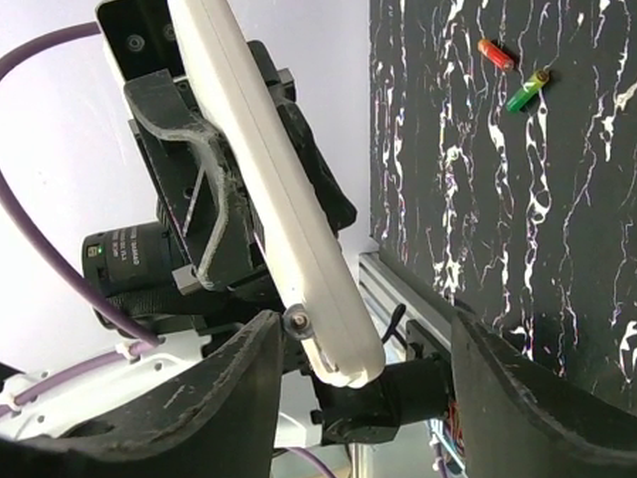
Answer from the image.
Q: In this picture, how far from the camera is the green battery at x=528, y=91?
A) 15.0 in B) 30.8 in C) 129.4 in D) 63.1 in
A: A
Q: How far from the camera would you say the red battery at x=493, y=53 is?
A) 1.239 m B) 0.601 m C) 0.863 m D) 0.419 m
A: D
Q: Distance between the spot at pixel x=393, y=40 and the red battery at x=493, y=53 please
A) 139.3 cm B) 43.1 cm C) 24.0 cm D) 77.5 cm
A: C
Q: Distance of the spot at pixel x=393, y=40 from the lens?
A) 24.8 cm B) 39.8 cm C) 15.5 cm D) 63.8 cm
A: D
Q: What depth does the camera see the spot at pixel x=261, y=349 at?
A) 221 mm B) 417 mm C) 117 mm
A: C
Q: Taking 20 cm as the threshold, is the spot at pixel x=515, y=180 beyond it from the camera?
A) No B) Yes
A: B
